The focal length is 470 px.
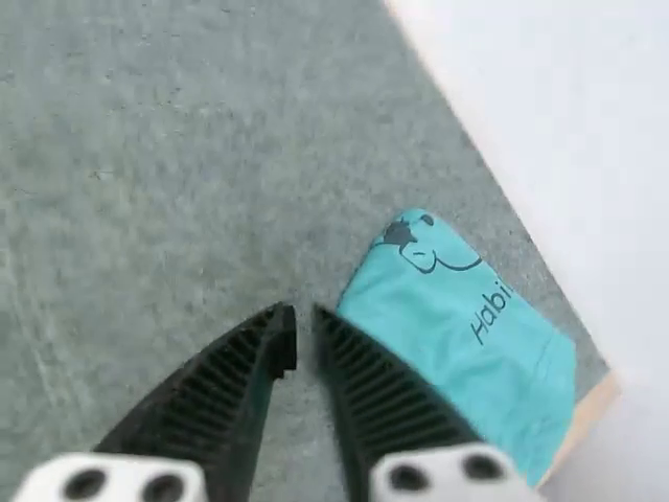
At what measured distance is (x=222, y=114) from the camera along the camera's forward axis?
31.9cm

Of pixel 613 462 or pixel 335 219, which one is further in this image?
pixel 613 462

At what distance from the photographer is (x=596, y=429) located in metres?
0.419

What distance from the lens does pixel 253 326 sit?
0.124 m

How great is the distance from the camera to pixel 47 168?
25.1 centimetres

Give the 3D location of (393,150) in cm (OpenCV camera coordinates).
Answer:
(5.2, -7.6, 37.9)

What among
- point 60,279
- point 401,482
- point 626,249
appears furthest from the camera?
point 626,249

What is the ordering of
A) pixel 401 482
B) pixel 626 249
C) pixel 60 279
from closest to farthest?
pixel 401 482
pixel 60 279
pixel 626 249

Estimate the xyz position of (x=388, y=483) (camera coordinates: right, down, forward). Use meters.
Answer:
(0.009, 0.037, 0.074)

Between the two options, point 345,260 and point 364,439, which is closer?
point 364,439

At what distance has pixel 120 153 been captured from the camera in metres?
0.274

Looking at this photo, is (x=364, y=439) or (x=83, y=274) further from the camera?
(x=83, y=274)

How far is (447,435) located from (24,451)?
0.187 meters

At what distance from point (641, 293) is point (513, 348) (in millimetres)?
142

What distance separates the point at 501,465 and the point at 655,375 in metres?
0.388

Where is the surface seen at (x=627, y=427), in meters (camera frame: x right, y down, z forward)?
(0.253, 0.154, 0.402)

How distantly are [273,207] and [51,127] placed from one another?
13.0 centimetres

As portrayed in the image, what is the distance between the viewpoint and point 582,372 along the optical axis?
36.9cm

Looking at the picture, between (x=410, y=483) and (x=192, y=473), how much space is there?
34mm

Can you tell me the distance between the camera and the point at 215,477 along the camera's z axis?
77 mm

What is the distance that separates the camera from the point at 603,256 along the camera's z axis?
38.6 cm

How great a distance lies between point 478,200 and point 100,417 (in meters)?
0.315

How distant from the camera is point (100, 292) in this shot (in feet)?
0.770
